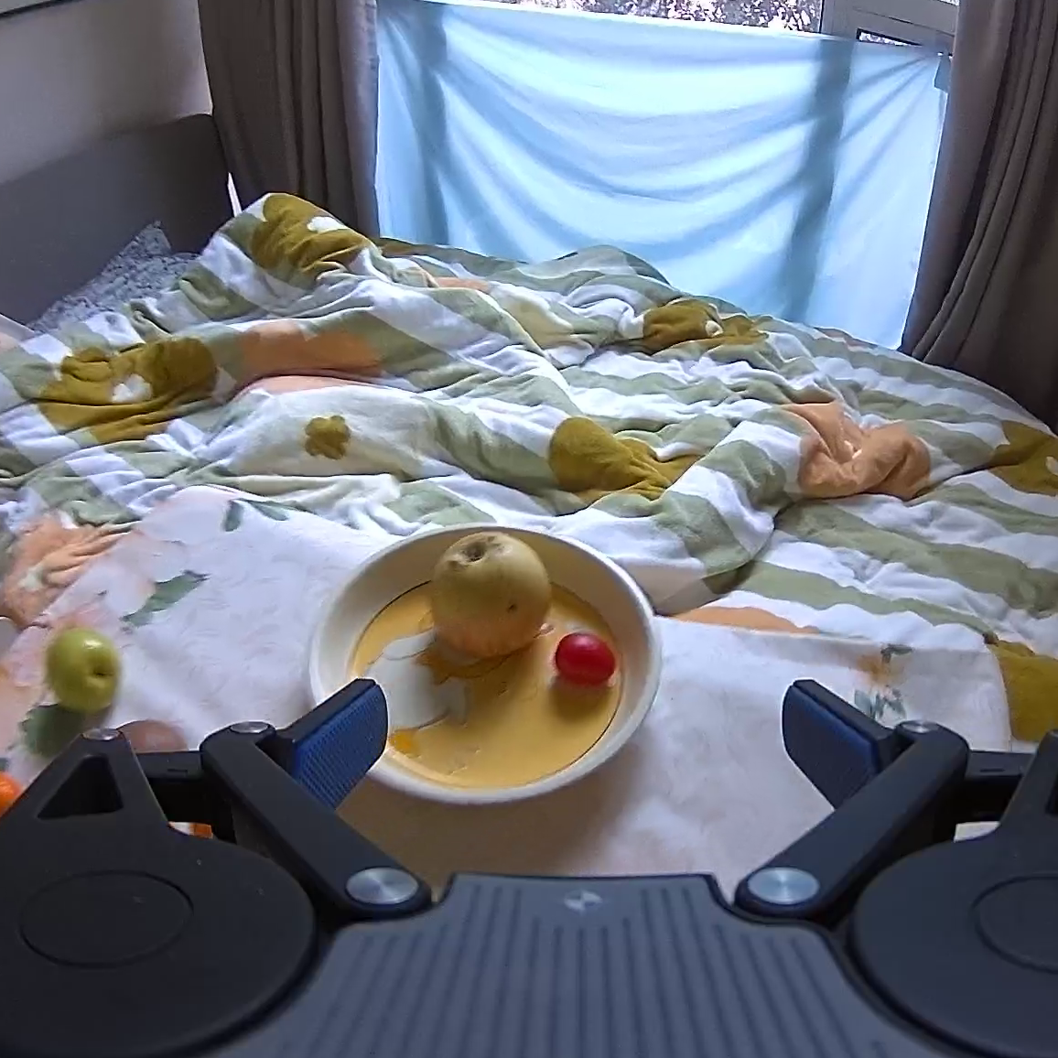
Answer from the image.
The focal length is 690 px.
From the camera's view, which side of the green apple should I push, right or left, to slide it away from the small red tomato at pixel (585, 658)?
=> right
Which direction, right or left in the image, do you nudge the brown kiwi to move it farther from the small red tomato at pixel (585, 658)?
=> left
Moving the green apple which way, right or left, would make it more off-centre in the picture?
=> left
